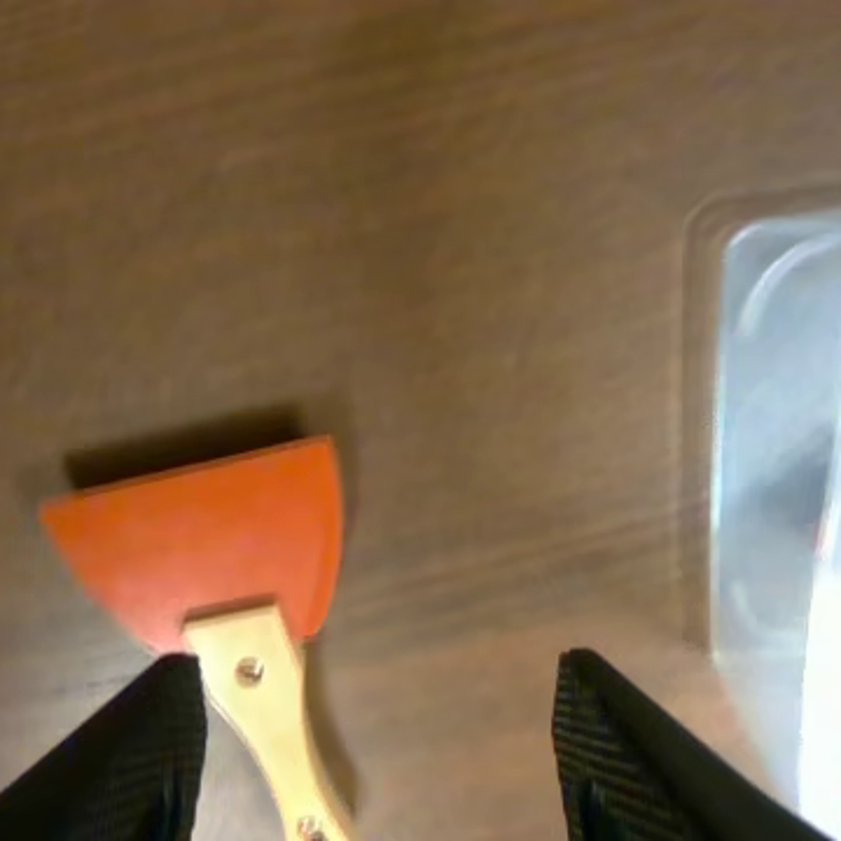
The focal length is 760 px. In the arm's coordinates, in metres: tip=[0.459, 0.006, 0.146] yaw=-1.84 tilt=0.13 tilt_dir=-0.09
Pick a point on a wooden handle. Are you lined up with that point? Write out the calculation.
Wooden handle: pixel (239, 643)
Where the gripper would land: (393, 368)
Error right in the picture ~ -0.052 m
Error up in the picture ~ -0.094 m
Picture right, in the arm's axes = (cos(yaw), sin(yaw)) = (cos(-1.84), sin(-1.84)) = (-0.266, -0.964)
Picture up, in the arm's axes = (-sin(yaw), cos(yaw)) = (0.964, -0.266)
Move = error right * picture right + error up * picture up = -0.052 * (-0.266, -0.964) + (-0.094) * (0.964, -0.266) = (-0.077, 0.075) m
Goal = tip + move = (0.459, 0.006) + (-0.077, 0.075) = (0.382, 0.081) m
Distance to move = sqrt((-0.077)**2 + 0.075**2) = 0.107 m
Lined up (within 0.02 m)? 0.107 >= 0.02, so no
